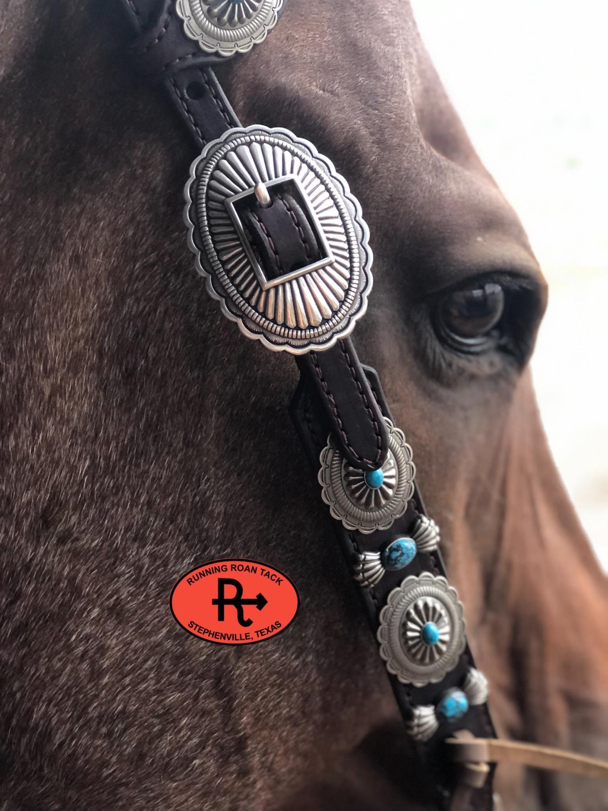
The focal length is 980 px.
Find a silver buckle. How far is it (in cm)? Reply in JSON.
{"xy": [236, 262], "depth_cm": 35.0}
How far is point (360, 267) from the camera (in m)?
0.363
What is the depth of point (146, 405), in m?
0.365
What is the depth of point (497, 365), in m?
0.444
